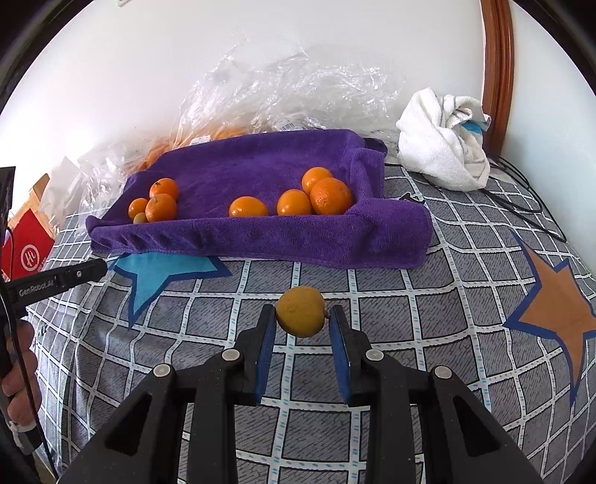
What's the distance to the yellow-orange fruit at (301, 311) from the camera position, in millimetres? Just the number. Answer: 110
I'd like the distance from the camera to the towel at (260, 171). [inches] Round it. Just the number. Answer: 12
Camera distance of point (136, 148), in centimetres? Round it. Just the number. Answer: 35
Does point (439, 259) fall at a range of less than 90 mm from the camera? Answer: No.
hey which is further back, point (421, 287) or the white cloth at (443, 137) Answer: white cloth at (443, 137)
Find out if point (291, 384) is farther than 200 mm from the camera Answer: No.
